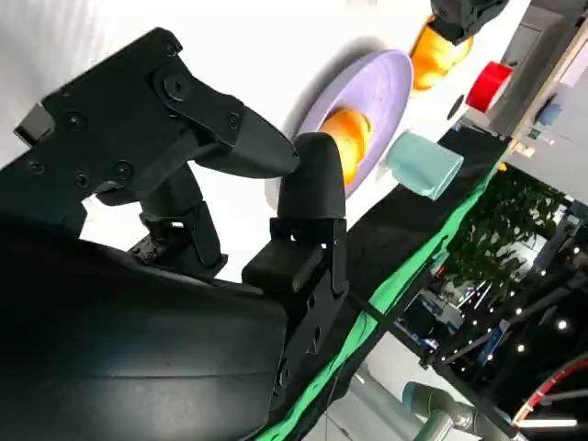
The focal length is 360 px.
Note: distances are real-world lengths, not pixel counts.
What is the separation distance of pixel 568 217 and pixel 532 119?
289.2 centimetres

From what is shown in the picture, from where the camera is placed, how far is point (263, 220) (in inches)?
14.69

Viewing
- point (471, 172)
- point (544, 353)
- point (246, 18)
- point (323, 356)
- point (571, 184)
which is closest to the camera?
point (246, 18)

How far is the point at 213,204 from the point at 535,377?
5.770 meters

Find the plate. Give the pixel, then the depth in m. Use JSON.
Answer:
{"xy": [381, 84], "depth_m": 0.372}

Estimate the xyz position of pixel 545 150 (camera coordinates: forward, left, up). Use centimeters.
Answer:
(220.5, -155.2, 45.6)

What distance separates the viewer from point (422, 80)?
1.337ft

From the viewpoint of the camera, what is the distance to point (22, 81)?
14.0cm

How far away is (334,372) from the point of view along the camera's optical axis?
100.6cm

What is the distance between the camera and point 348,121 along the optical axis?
0.328m

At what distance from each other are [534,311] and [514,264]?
109.6 centimetres

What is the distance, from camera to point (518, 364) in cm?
476.6

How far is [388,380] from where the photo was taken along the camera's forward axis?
66.34 inches

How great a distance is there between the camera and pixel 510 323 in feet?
15.722

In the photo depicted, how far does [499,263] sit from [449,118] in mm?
3995

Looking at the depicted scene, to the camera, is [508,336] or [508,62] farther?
[508,336]

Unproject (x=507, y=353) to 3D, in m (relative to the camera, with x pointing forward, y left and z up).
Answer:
(4.834, -2.889, -1.760)

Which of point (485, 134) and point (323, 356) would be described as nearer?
point (323, 356)
